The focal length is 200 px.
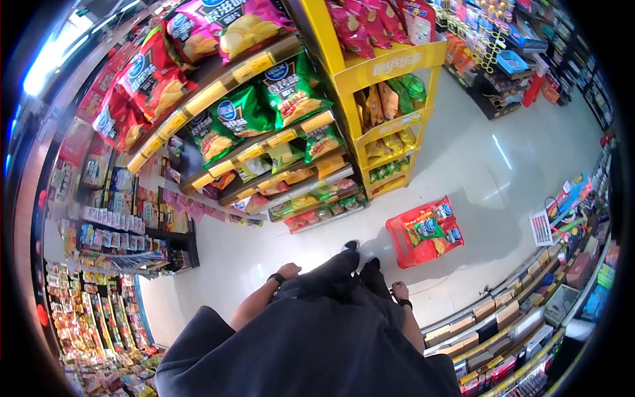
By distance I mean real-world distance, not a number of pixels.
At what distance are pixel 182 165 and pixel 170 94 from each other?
0.43 meters

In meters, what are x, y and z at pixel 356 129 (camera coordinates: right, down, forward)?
(0.134, -0.215, 0.640)

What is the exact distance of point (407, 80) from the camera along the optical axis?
1.735ft

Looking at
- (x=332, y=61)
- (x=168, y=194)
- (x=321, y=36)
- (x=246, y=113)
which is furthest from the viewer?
(x=168, y=194)

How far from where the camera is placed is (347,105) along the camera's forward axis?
527 mm

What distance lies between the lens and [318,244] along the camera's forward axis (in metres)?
1.69

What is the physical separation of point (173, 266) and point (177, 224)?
431mm

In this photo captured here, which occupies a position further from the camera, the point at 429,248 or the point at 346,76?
the point at 429,248

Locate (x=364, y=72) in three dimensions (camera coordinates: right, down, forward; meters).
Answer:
(0.118, -0.291, 0.415)

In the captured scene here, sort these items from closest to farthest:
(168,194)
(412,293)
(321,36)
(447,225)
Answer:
(321,36) < (168,194) < (447,225) < (412,293)

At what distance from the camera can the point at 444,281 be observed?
51.80 inches

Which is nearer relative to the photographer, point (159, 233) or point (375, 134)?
point (375, 134)

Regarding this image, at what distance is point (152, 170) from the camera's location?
20.06 inches

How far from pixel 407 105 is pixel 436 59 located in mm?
230

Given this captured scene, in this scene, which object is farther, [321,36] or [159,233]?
[159,233]

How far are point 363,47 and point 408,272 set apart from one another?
4.993 feet

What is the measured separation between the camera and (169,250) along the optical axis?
1.56 metres

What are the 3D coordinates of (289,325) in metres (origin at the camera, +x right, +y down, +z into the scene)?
(-0.039, 0.198, 0.259)

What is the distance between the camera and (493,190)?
1.31m

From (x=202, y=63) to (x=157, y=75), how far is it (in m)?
0.15

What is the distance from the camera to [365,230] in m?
1.50

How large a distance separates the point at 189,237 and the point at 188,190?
1.56m

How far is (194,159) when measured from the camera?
2.215ft
